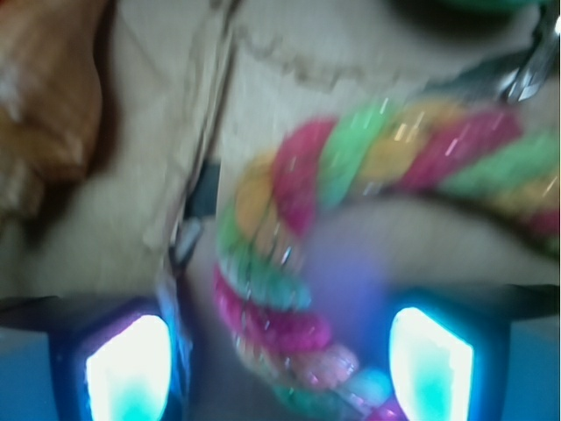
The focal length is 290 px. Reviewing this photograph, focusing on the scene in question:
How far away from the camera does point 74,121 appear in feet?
0.17

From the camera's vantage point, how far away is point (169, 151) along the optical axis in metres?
0.07

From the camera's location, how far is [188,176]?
6.5 centimetres

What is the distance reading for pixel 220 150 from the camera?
0.07 metres

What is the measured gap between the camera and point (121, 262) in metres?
0.07

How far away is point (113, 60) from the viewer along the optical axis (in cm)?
6.7

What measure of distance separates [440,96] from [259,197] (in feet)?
0.15

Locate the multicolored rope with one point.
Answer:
[351,162]

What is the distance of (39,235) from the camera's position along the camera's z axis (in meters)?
0.07

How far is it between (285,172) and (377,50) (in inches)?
1.38

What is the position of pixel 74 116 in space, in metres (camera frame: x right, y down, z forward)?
(-0.037, -0.019, 0.053)

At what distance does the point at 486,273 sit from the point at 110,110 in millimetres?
95

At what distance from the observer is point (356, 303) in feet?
0.21

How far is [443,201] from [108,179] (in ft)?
0.25

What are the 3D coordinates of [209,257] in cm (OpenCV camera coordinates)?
(-1.3, 1.0, 6.7)
